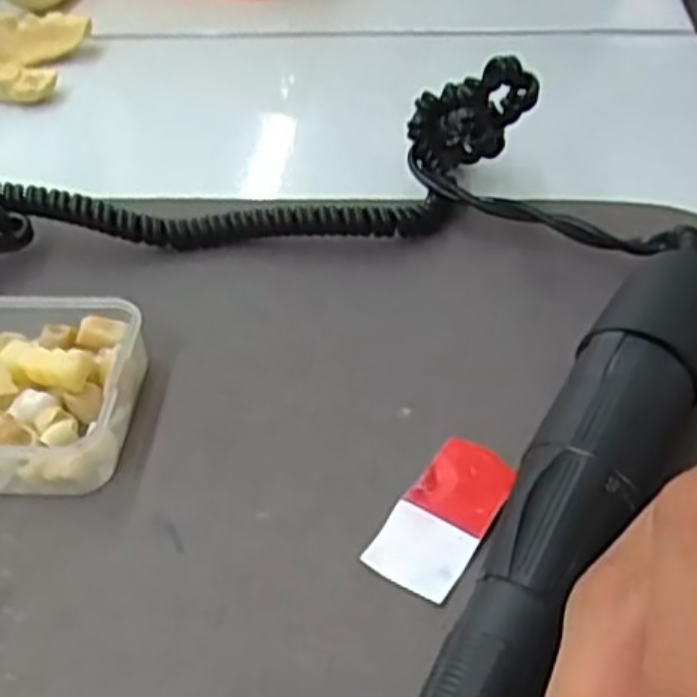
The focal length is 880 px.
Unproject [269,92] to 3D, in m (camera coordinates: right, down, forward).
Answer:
(-0.039, -0.127, 0.431)

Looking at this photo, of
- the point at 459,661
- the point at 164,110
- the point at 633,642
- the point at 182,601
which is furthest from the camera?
the point at 164,110

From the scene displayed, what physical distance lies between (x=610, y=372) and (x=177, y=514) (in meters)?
0.105

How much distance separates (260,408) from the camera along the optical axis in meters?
0.233

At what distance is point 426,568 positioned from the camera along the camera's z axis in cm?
19.7

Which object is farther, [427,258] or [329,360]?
[427,258]

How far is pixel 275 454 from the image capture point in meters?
0.221

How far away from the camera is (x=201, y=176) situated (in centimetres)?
48.1

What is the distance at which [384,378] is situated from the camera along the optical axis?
0.792 ft

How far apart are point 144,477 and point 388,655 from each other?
7.5 centimetres

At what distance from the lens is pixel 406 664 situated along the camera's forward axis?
0.181m

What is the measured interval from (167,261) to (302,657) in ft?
0.467

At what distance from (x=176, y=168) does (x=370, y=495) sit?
31.5cm

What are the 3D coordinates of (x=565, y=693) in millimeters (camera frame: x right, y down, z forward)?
(29, 47, 121)

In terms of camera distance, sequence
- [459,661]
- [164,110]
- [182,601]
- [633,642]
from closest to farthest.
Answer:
[633,642], [459,661], [182,601], [164,110]

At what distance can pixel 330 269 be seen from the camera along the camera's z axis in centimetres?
27.5

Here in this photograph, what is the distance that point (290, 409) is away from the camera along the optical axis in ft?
0.762

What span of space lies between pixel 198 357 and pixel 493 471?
0.089 m

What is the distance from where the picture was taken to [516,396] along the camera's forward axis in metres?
0.232

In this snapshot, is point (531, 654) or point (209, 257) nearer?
point (531, 654)

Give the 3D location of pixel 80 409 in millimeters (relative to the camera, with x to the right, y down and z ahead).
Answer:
(-70, 16, 228)

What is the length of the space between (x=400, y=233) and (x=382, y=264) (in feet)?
0.041

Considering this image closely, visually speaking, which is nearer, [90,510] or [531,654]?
[531,654]
